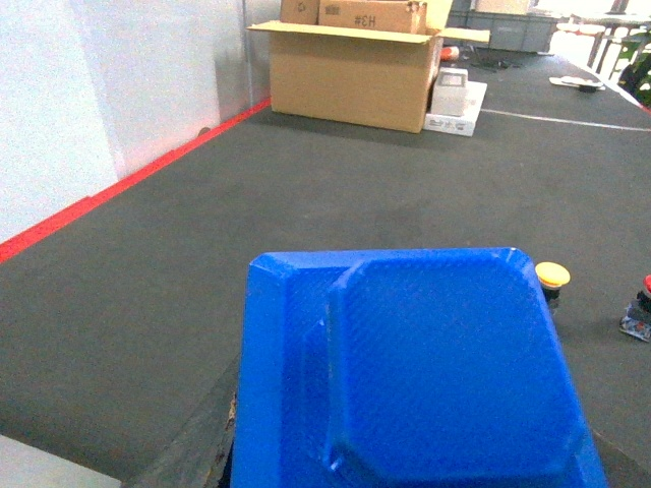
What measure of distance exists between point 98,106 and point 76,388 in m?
0.580

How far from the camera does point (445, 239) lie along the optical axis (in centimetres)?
70.8

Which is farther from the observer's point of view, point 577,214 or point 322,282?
point 577,214

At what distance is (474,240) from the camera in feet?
2.290

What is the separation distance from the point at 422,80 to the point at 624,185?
54.8 cm

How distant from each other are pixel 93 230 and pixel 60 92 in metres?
0.247

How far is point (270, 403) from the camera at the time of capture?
63 mm

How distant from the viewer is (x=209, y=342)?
491mm

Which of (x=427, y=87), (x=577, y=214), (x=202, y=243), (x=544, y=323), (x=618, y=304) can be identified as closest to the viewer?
(x=544, y=323)

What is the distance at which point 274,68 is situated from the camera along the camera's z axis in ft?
3.901

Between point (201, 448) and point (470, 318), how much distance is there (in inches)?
1.85

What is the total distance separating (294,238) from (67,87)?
478 mm

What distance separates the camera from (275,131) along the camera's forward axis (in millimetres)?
1136

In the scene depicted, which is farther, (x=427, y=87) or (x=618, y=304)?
(x=427, y=87)

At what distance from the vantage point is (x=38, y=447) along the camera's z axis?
1.302 feet

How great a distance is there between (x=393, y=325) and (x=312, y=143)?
1.055m

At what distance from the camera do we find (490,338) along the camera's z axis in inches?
2.43

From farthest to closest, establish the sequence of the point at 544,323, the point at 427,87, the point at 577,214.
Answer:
the point at 427,87 → the point at 577,214 → the point at 544,323

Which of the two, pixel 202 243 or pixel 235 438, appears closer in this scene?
pixel 235 438

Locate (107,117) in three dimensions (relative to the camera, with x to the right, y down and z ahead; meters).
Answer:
(-0.449, -0.271, 0.808)

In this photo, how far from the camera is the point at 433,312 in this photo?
0.206 ft

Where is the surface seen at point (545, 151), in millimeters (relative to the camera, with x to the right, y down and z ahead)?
(566, -276, 1099)

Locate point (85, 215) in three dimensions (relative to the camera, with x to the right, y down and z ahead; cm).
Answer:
(-44.1, -7.0, 72.6)
